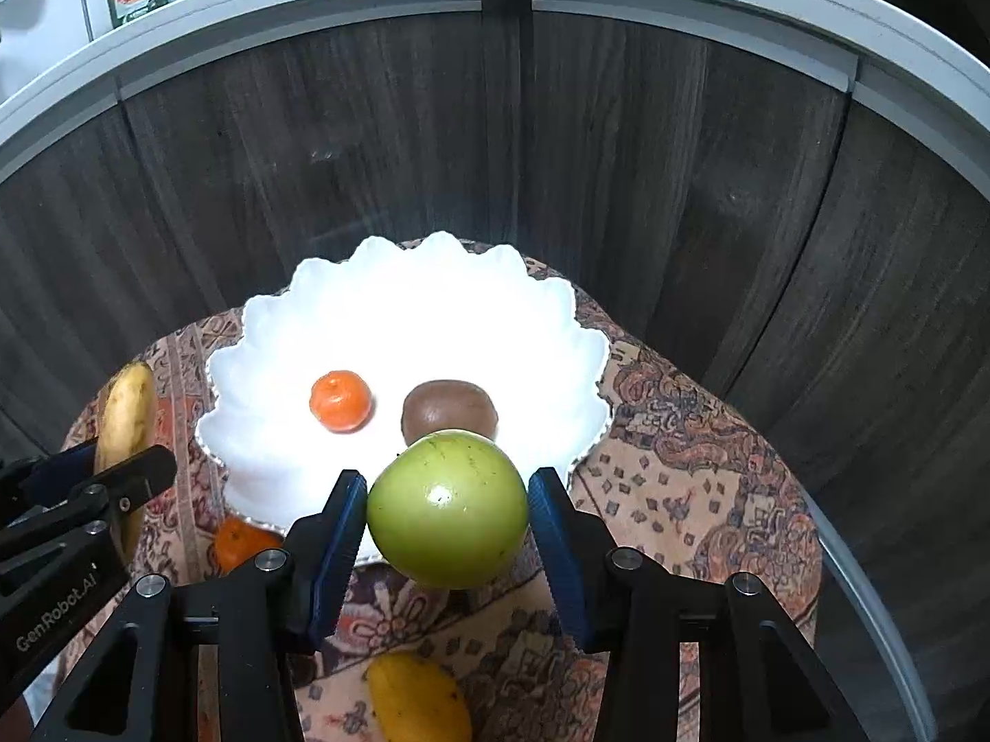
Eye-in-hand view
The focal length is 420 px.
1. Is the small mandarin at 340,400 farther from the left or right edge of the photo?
right
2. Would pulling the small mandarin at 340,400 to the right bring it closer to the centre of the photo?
yes
